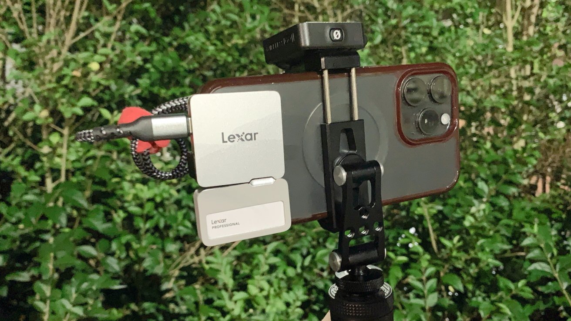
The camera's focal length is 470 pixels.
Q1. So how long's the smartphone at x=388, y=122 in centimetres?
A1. ~16.0 cm.

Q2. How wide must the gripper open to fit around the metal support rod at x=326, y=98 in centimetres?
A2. ~0.4 cm.

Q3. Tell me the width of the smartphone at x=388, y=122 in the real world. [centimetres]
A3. ~8.4 cm.

